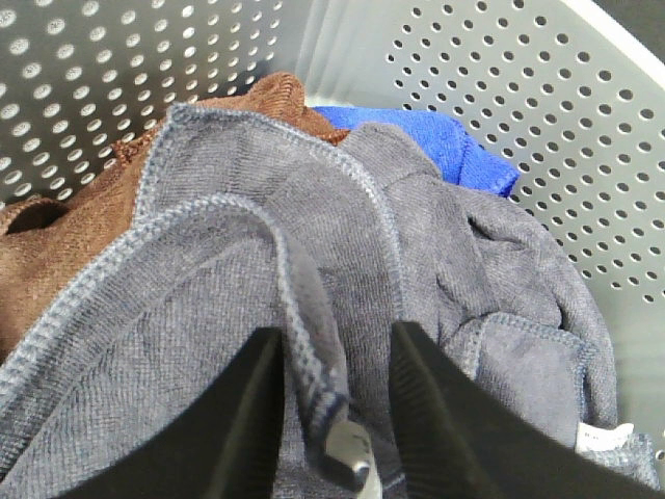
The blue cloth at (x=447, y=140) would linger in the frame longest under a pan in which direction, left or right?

Right.

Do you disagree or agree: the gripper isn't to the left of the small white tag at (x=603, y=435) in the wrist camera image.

Disagree.

